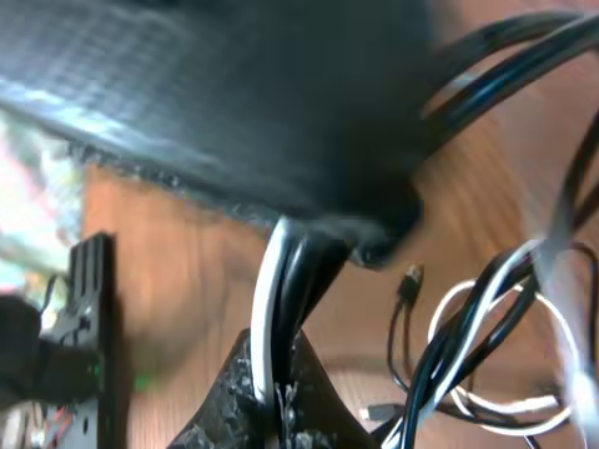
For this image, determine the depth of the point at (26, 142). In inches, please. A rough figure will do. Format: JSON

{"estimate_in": 32}

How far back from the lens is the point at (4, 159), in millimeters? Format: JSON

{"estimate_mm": 814}

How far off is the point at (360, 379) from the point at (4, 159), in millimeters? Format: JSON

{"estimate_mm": 878}

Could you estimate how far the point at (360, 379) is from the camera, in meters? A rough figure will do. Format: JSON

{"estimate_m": 0.34}

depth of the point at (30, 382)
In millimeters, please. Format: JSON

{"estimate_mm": 345}

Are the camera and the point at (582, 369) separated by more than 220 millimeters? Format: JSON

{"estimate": true}

